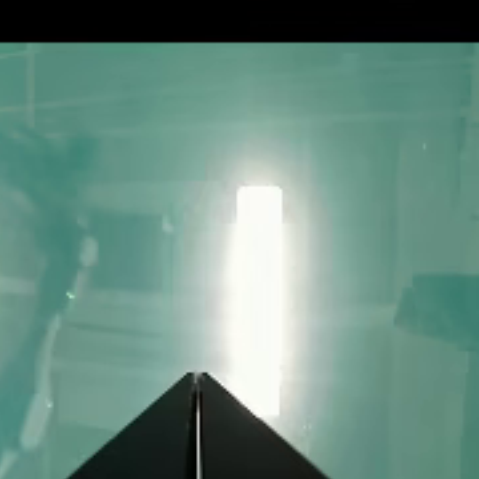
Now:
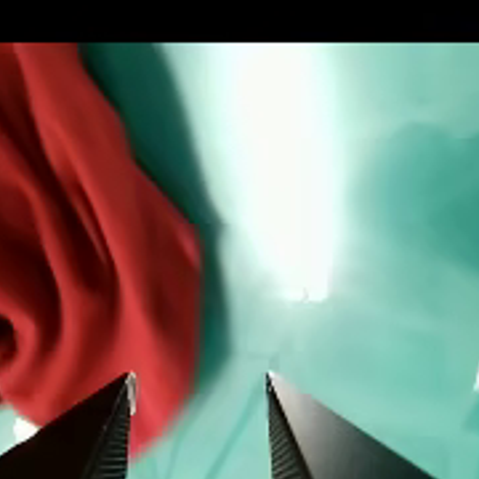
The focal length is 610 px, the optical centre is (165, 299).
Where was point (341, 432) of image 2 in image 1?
on the gripper
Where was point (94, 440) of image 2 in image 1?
on the gripper
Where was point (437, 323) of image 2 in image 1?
out of view
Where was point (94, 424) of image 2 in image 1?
on the gripper
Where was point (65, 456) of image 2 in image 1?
on the gripper
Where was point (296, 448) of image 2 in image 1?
on the gripper
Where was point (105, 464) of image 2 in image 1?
on the gripper
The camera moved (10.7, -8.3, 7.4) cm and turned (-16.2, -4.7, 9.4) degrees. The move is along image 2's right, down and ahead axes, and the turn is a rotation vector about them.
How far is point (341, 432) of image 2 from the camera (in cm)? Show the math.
Same point in image 1: it moves with the camera, so can't triangulate
Depth: about 13.0 cm
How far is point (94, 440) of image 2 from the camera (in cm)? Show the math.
Same point in image 1: it moves with the camera, so can't triangulate
Depth: about 12.2 cm
